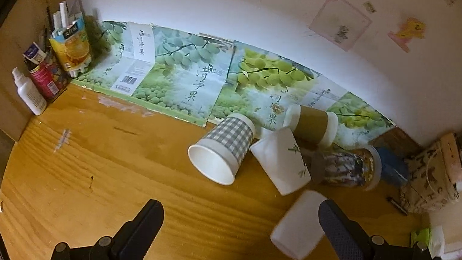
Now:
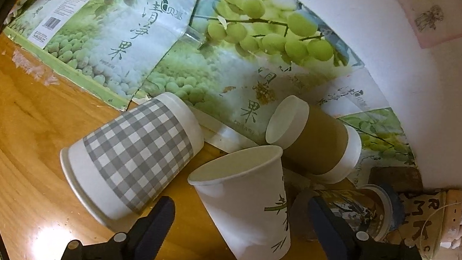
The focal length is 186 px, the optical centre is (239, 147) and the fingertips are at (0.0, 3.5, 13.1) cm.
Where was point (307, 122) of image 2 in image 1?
[300, 113]
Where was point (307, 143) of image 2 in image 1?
[304, 125]
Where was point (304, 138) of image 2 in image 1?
[301, 122]
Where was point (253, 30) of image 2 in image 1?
[262, 74]
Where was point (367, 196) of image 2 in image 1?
[357, 150]
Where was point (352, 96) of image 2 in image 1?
[325, 94]
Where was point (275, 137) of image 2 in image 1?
[287, 126]
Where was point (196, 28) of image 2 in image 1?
[231, 79]
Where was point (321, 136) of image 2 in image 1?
[311, 119]
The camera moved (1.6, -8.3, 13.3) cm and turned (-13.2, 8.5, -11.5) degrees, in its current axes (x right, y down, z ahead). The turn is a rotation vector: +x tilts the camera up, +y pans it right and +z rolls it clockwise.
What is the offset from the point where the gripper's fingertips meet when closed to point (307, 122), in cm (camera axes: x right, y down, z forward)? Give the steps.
Same point in image 1: (300, 113)
Lens distortion: small
Corrected for the turn = (300, 113) rotated by (13.2, -8.5, 11.5) degrees = (283, 79)
Parallax in y = 79 - 122 = -43 px
Pixels from centre = 79 - 147 = -68 px
Depth = (focal length * move down - pixels from centre * move ahead) / parallax = (186 * (-8.3) - (-68) * 13.3) / (-43) = (-1543.8 - (-904.4)) / (-43) = -639.4 / (-43) = 14.9 cm
Right of the camera: about 5.7 cm
Down from the camera: about -2.1 cm
Offset = (right, down, depth) - fingertips = (5.7, -2.1, 14.9) - (0.0, 3.5, 13.1) = (5.7, -5.6, 1.8) cm
Between the fingers? no
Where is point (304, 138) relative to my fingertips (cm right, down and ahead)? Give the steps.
Same point in image 1: (301, 122)
Lens distortion: small
Corrected for the turn = (301, 122) rotated by (13.2, -8.5, 11.5) degrees = (282, 89)
Parallax in y = 89 - 138 = -49 px
Pixels from centre = 89 - 147 = -58 px
Depth = (focal length * move down - pixels from centre * move ahead) / parallax = (186 * (-8.3) - (-58) * 13.3) / (-49) = (-1543.8 - (-771.4)) / (-49) = -772.4 / (-49) = 15.8 cm
Right of the camera: about 5.7 cm
Down from the camera: about -0.8 cm
Offset = (right, down, depth) - fingertips = (5.7, -0.8, 15.8) - (0.0, 3.5, 13.1) = (5.7, -4.3, 2.7) cm
Between the fingers? no
